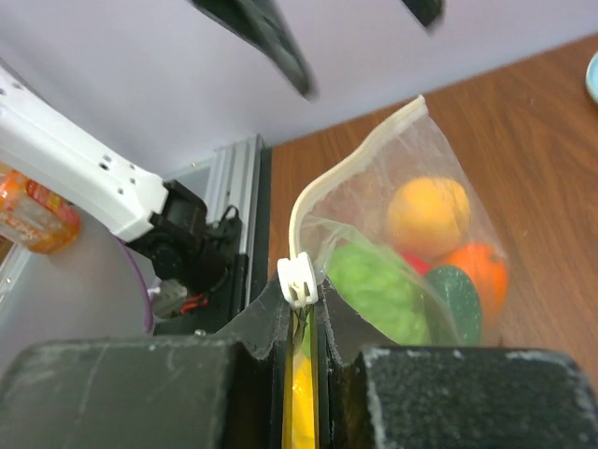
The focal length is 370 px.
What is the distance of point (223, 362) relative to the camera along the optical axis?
0.034 metres

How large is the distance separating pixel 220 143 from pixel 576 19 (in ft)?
1.924

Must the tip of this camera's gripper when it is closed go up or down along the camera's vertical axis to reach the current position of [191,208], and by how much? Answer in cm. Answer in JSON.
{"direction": "up", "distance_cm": 4.3}

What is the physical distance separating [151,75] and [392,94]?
387mm

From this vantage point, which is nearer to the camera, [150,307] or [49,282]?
[150,307]

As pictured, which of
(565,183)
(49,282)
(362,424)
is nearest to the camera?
(362,424)

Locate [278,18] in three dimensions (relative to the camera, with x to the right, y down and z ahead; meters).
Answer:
(-0.008, -0.065, 0.112)

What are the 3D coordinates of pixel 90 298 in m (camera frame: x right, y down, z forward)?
(-0.342, 0.108, 0.576)

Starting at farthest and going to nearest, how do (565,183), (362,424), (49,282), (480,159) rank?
(49,282), (480,159), (565,183), (362,424)

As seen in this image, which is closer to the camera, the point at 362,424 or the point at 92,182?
the point at 362,424

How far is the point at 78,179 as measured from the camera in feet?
1.076

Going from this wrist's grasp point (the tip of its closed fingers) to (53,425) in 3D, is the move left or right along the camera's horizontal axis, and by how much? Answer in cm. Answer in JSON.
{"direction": "left", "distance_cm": 1.9}

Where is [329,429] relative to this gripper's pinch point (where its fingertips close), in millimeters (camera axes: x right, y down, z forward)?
(6, 18, -83)

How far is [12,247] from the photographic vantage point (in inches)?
29.86

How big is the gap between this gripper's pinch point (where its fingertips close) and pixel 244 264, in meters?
0.351

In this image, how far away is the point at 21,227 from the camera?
631 mm

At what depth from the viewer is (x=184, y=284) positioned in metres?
0.463

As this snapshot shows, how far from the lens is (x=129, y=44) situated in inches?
21.25

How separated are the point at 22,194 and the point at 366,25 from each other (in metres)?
0.617

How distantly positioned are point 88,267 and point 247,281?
0.332m

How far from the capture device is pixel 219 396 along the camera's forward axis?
32 mm

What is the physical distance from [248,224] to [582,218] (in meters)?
0.403

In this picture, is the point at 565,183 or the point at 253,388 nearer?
the point at 253,388

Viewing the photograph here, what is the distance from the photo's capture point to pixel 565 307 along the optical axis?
1.055 ft

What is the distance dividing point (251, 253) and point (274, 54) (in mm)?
412

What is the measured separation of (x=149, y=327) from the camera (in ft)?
1.605

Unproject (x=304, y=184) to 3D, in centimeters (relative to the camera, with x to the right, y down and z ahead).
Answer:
(-0.4, -6.8, 55.3)
